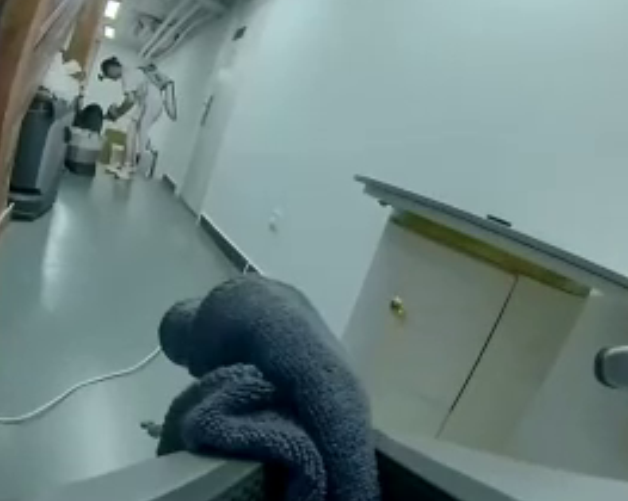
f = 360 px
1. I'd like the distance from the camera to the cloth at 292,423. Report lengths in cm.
About 8.3cm
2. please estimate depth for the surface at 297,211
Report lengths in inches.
About 73.2in
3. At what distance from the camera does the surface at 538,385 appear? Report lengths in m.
About 0.542m
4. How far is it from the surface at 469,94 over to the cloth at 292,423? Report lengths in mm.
About 1317mm
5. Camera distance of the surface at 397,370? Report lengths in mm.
About 542mm
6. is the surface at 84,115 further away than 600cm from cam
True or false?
False
